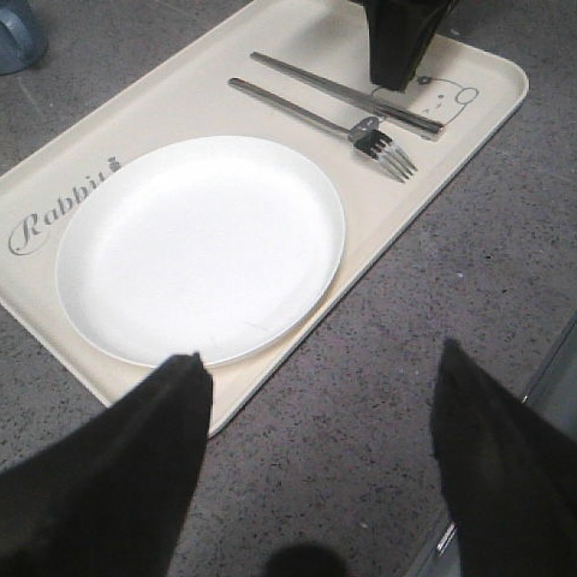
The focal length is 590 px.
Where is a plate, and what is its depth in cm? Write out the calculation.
Position in the image: (204, 249)
Endpoints: (58, 253), (342, 247)
Apparent span = √((342 − 58)² + (253 − 247)²) = 284 px
True span ≈ 18.1 cm
Distance from the camera = focal length × true span ÷ apparent span = 590 × 18.1 ÷ 284 = 37.6 cm
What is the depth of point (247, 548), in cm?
28.6
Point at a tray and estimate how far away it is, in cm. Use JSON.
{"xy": [4, 233], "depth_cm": 41.8}
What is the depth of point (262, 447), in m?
0.314
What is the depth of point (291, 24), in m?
0.537
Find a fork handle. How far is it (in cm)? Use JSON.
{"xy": [263, 95], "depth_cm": 47.9}
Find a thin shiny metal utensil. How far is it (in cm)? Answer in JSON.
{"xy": [367, 138], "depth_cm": 42.1}
